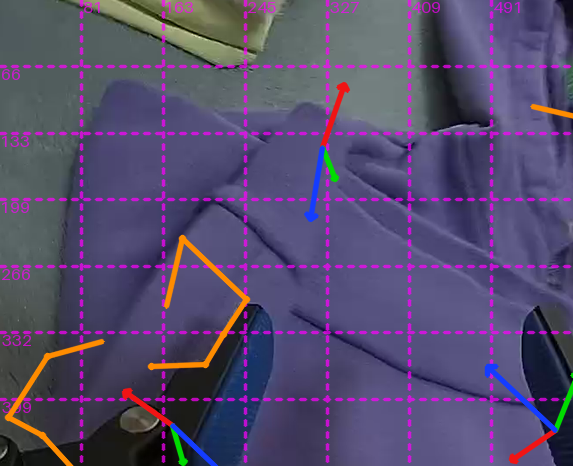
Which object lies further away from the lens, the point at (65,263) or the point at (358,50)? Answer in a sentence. It's the point at (358,50).
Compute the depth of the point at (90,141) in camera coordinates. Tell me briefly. Somewhere near 194 mm.
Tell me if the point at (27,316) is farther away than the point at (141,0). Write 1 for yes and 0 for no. 0
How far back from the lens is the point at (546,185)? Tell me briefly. Approximately 295 mm.
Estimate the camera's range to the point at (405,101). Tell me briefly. Around 295 mm.
